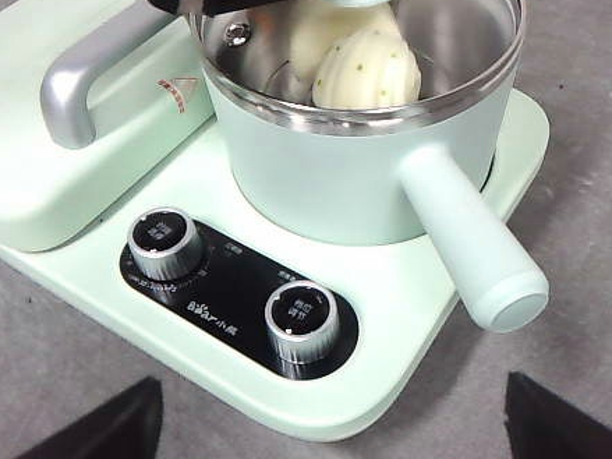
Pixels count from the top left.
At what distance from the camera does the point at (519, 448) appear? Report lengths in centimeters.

Its depth is about 11.1 cm.

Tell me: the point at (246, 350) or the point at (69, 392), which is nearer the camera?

The point at (246, 350), by the look of it.

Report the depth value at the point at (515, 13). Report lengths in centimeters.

Estimated at 29.9 cm.

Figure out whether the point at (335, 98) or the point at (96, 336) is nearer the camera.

The point at (335, 98), I think.

